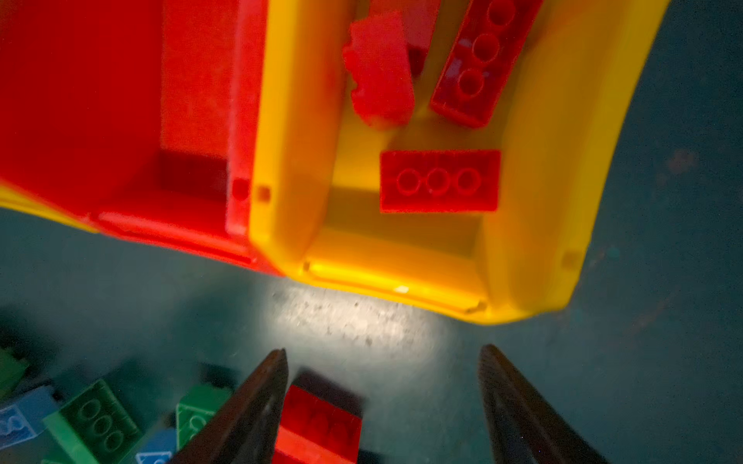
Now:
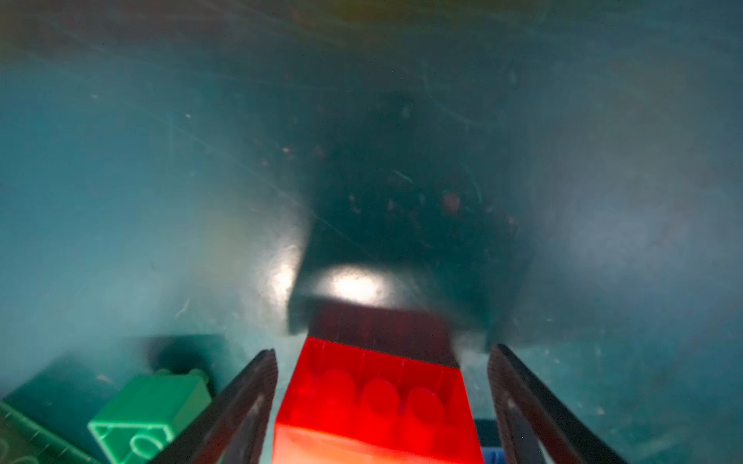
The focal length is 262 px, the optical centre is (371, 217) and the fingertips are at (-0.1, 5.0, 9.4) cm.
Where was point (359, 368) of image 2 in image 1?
[313, 406]
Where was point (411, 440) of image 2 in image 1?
[326, 445]
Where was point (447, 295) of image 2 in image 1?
[361, 381]
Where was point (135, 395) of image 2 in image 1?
[197, 394]
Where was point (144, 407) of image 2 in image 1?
[203, 402]
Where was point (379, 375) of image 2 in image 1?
[321, 412]
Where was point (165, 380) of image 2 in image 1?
[212, 389]
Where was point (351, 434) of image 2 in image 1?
[301, 436]
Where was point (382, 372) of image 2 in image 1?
[322, 412]
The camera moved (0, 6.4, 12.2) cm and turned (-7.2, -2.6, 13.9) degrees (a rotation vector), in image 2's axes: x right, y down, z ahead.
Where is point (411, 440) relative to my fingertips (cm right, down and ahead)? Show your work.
In image 1: (326, 445)
Lens distortion: small, but non-square pixels can throw off triangulation
Depth by eye ≈ 8.0 cm
Right of the camera ≈ 1.2 cm
Down from the camera ≈ 6.4 cm
Offset = (right, down, depth) - fingertips = (1.2, 6.4, 8.0) - (-0.1, 5.0, 9.4) = (1.3, 1.4, -1.4) cm
Between the fingers? yes
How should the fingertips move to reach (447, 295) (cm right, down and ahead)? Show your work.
In image 1: (361, 381)
Lens distortion: small, but non-square pixels can throw off triangulation
Depth by eye ≈ 9.4 cm
Right of the camera ≈ 2.8 cm
Down from the camera ≈ 2.6 cm
Offset = (right, down, depth) - fingertips = (2.8, 2.6, 9.4) - (-0.1, 5.0, 9.4) = (2.9, -2.4, 0.0) cm
Between the fingers? no
